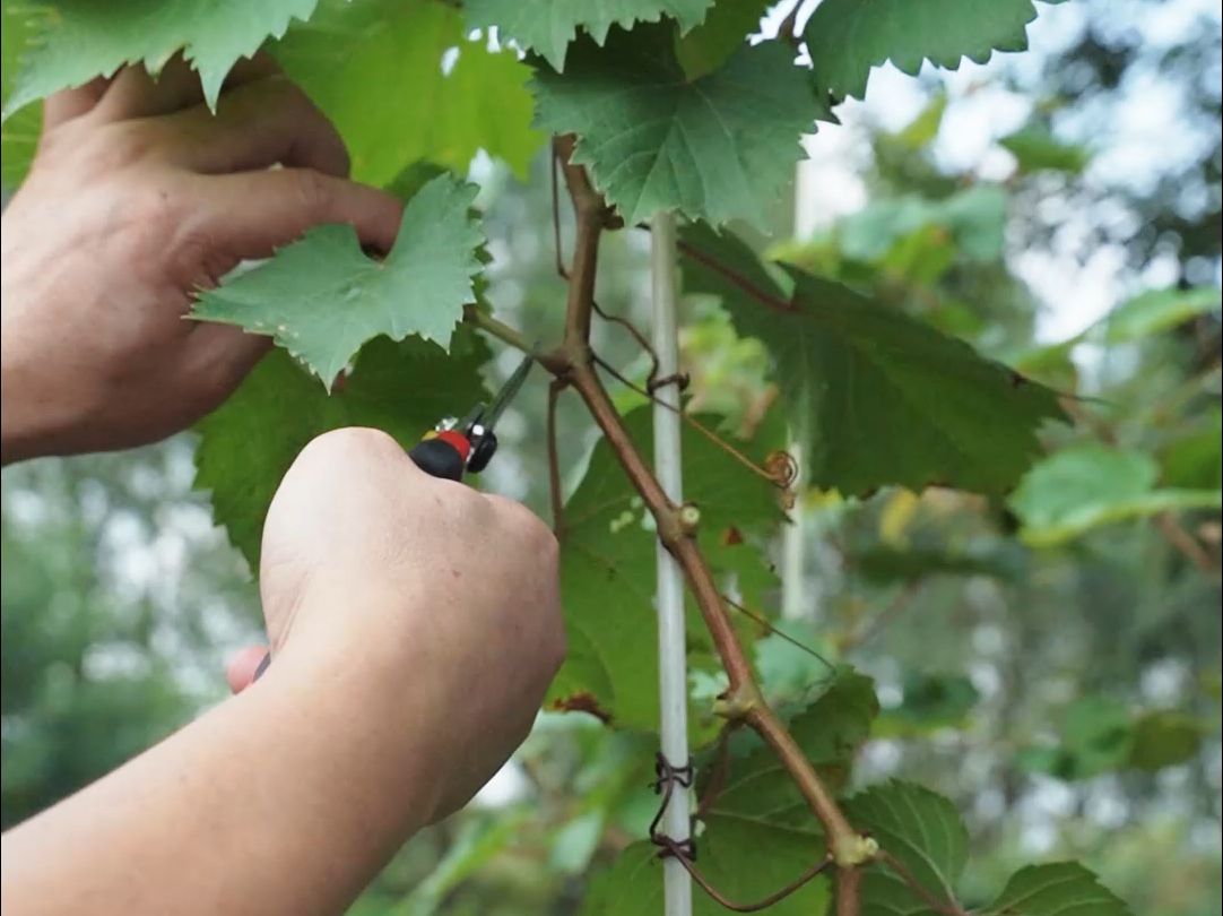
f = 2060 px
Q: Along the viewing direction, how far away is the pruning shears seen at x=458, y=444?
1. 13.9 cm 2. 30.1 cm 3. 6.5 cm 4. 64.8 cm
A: 4.
